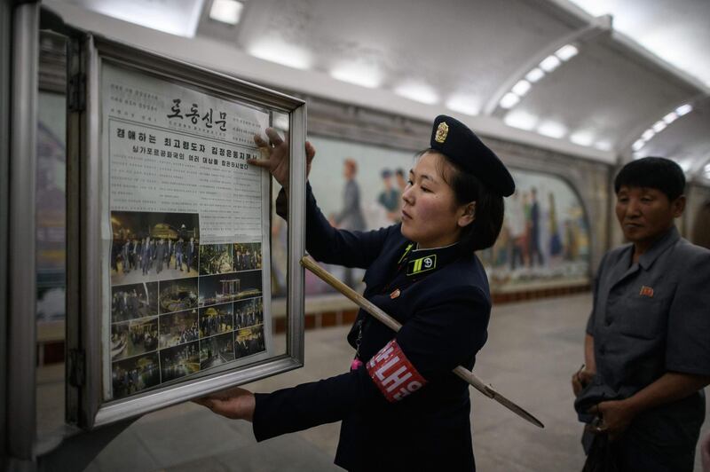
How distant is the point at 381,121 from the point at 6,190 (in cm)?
602

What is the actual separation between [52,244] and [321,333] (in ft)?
10.2

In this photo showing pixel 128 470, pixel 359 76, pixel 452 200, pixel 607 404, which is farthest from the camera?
pixel 359 76

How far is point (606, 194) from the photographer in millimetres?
10859

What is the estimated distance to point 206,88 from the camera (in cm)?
101

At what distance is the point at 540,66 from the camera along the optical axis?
23.5 ft

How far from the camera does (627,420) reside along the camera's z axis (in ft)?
4.89

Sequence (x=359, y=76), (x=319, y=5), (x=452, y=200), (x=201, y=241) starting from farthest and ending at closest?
(x=359, y=76) > (x=319, y=5) > (x=452, y=200) > (x=201, y=241)

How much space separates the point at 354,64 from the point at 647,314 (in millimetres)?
5226

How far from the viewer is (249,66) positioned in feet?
16.4

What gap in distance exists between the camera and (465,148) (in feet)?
3.86

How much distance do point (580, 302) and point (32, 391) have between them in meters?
9.81

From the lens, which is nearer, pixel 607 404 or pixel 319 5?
pixel 607 404

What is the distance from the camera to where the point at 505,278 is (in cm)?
854

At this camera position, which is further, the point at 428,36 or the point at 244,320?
the point at 428,36

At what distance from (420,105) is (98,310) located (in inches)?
254

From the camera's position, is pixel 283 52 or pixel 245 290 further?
pixel 283 52

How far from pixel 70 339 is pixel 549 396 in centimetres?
380

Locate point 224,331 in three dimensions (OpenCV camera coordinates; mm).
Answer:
(-308, 226, 1053)

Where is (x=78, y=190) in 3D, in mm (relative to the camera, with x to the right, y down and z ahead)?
(-499, -82, 800)

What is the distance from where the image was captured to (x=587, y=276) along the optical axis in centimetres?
1059

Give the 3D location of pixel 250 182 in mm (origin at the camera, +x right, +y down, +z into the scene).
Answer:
(-263, -135, 1119)

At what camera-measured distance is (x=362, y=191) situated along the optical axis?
6438 millimetres
